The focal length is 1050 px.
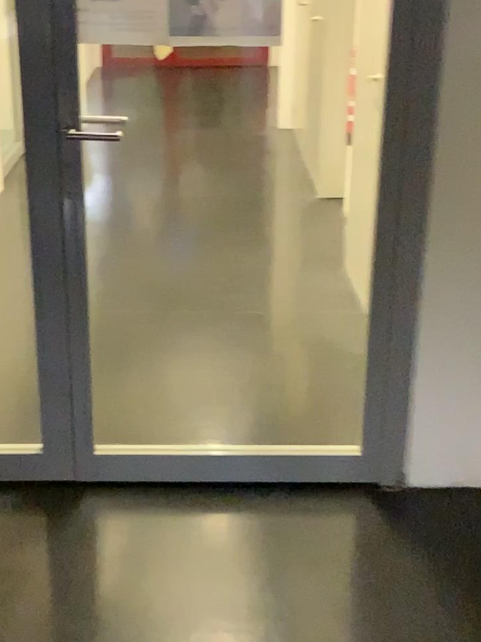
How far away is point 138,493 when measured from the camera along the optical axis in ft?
10.1

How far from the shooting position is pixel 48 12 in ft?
8.49

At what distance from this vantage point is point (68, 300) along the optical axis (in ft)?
9.42

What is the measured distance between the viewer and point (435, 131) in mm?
2713

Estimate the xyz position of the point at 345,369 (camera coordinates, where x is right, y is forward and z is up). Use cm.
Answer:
(38, 388, -18)

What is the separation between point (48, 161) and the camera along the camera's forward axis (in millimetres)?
2715

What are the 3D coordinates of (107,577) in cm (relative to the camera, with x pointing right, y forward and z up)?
(-33, 265, -65)

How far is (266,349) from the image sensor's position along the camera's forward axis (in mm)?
3981

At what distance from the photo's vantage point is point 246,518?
116 inches

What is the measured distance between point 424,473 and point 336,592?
60 cm

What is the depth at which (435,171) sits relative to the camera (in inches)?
108

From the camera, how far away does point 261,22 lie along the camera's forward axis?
103 inches

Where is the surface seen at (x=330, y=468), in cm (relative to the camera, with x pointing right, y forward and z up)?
(26, 310, -43)
